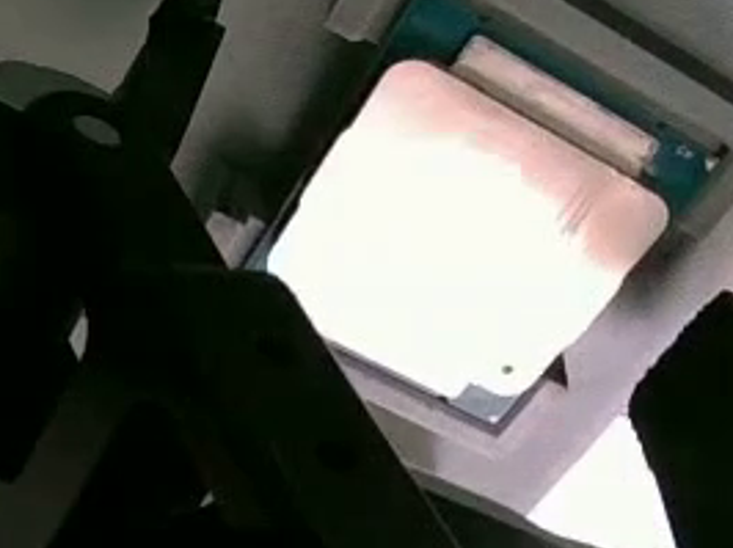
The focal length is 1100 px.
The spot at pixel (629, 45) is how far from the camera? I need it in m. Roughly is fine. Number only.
0.13

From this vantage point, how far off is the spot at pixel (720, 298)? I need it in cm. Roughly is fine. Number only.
15

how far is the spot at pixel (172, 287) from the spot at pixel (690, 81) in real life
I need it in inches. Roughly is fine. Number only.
3

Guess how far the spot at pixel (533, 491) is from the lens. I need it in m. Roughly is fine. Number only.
0.19

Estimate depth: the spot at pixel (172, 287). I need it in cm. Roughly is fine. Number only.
9

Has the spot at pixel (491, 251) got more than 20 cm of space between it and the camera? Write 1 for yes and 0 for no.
0

